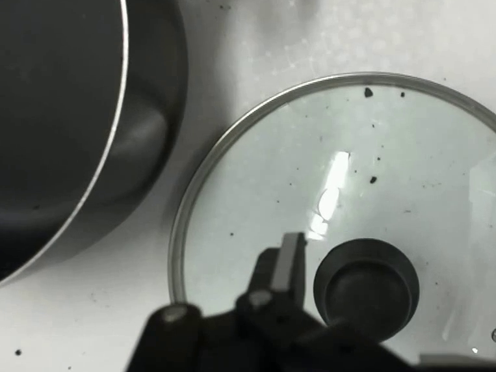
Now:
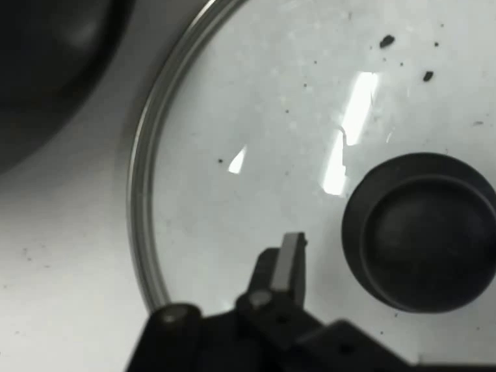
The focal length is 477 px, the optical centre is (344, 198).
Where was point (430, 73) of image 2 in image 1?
[374, 178]
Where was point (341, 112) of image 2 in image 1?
[315, 200]
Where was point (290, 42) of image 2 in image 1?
[281, 155]
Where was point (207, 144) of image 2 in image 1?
[223, 222]
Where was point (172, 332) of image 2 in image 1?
on the gripper
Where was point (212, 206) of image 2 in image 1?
[226, 265]
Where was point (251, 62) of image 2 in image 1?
[254, 168]
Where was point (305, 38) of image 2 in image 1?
[291, 153]
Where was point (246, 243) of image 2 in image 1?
hidden
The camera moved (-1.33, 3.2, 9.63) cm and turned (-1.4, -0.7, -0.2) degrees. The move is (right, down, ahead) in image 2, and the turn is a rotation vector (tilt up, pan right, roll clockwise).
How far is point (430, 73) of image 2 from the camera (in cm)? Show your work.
In image 1: (374, 178)
Lens distortion: small
Corrected for the turn = (374, 178) rotated by (1.4, 0.7, 0.2) degrees = (380, 166)
Disparity in y = 166 − 73 = 93 px
Pixels from centre = 166 − 198 = -32 px
Depth = (focal length × move down − pixels from centre × move ahead) ÷ disparity = (477 × 3.2 − (-32) × 9.63) ÷ 93 = (1526.4 − (-308.16)) ÷ 93 = 1834.56 ÷ 93 = 19.7 cm
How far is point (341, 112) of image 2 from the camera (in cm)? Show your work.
In image 1: (315, 200)
Lens distortion: small
Corrected for the turn = (315, 200) rotated by (1.4, 0.7, 0.2) degrees = (321, 188)
Disparity in y = 188 − 112 = 76 px
Pixels from centre = 188 − 198 = -10 px
Depth = (focal length × move down − pixels from centre × move ahead) ÷ disparity = (477 × 3.2 − (-10) × 9.63) ÷ 76 = (1526.4 − (-96.3)) ÷ 76 = 1622.7 ÷ 76 = 21.4 cm
